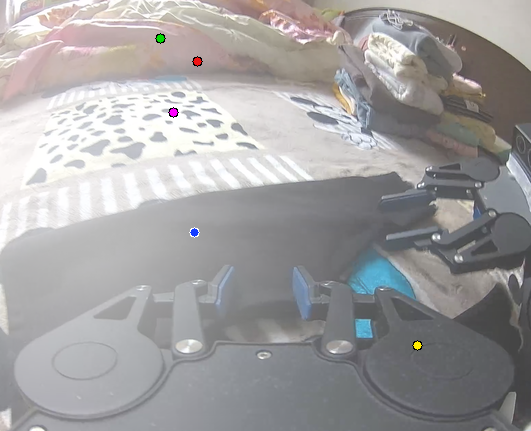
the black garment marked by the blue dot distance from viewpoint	17.9 cm.
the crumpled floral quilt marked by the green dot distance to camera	47.6 cm.
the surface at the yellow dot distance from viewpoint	5.3 cm.
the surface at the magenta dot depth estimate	35.2 cm.
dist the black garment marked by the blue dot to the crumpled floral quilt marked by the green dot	57.9 cm.
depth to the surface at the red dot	55.0 cm.
